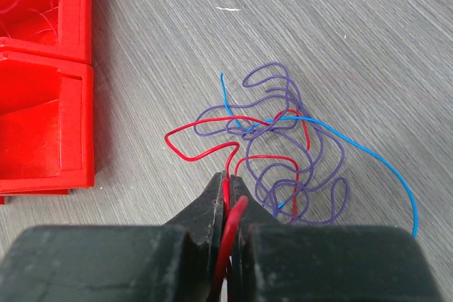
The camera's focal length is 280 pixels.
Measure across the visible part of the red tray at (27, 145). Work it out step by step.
Physical size ≈ 12.1 cm
Edges: (27, 54), (27, 193)
Size in the image = 193 - 54 = 139 px
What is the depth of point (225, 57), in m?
0.258
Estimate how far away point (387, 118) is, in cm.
20.8
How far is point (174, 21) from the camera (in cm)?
28.2
